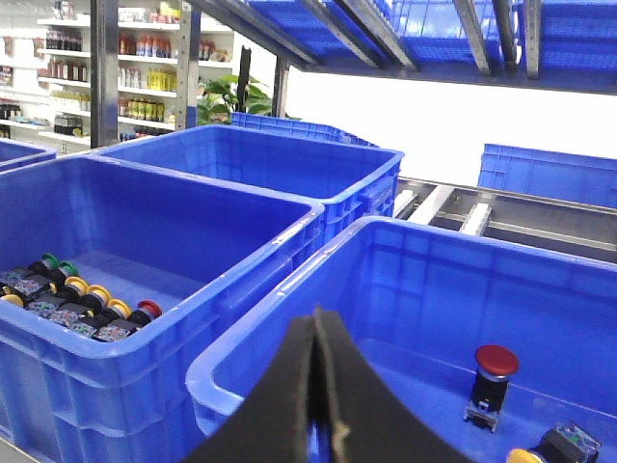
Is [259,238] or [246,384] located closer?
[246,384]

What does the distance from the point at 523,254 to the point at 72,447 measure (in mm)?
423

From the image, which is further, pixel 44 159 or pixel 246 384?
pixel 44 159

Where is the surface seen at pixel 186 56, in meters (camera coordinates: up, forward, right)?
(0.576, 1.678, -0.418)

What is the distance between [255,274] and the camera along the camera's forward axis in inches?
16.92

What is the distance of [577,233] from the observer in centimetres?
106.6

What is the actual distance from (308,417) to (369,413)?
1.0cm

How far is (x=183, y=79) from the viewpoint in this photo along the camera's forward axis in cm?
167.7

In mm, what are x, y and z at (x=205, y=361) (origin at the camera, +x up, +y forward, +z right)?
(-88, 298, -62)

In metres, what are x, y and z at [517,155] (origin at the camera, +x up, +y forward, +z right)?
(0.199, 1.471, 0.652)

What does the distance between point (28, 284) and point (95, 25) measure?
955 millimetres

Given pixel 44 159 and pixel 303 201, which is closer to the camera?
pixel 303 201

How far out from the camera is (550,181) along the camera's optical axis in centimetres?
144.1

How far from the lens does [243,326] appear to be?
334mm

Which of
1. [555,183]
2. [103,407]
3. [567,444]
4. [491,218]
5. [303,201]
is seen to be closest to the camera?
[103,407]

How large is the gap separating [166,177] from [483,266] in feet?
1.379

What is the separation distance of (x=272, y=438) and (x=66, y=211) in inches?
29.87

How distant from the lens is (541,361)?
0.494 metres

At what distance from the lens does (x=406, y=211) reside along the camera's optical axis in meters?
1.120

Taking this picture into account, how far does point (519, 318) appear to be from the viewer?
0.490 m

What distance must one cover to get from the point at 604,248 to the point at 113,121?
1.305 m

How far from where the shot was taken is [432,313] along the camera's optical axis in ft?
1.751

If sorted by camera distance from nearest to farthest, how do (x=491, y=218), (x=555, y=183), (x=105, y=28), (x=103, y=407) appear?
(x=103, y=407)
(x=491, y=218)
(x=105, y=28)
(x=555, y=183)
